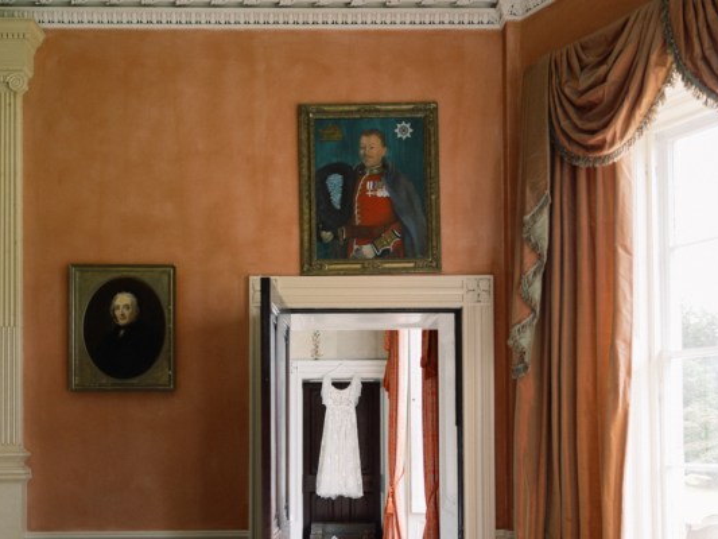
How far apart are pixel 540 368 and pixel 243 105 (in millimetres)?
2174

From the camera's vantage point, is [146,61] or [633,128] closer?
[633,128]

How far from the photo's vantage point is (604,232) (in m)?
5.90

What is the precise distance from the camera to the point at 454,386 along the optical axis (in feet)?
23.5

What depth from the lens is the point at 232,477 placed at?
671 cm

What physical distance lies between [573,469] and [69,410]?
2693 millimetres

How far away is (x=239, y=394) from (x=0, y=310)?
4.40ft

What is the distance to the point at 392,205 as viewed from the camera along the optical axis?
681 centimetres

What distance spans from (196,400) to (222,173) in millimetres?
1246

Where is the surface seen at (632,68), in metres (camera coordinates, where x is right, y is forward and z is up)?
(1.20, 5.50, 0.88)

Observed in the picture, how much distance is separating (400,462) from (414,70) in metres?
6.10

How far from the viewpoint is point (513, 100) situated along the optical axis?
266 inches

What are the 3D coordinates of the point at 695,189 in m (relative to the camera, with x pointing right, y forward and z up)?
(1.55, 5.78, 0.37)

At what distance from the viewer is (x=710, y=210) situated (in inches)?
223

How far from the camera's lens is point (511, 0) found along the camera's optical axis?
6.77 m

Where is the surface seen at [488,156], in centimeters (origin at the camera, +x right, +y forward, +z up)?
(71, 686, 62)

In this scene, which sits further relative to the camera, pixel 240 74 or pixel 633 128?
pixel 240 74

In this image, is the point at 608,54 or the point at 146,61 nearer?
the point at 608,54

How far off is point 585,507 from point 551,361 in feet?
2.37

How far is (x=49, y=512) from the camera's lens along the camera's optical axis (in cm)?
666

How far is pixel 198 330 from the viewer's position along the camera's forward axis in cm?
677
